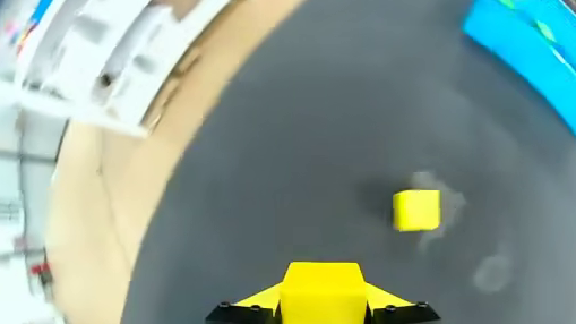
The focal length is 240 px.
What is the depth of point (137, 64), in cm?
78.4
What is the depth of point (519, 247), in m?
0.186
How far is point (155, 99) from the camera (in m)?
1.028
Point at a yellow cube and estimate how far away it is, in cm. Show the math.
Pixel: (418, 207)
Endpoints: (417, 189), (417, 230)
Size in pixels = 230 - 189 = 41 px
Real size: about 3.2 cm
Depth = focal length * real size / size in pixels = 240 * 3.2 / 41 = 18.7 cm
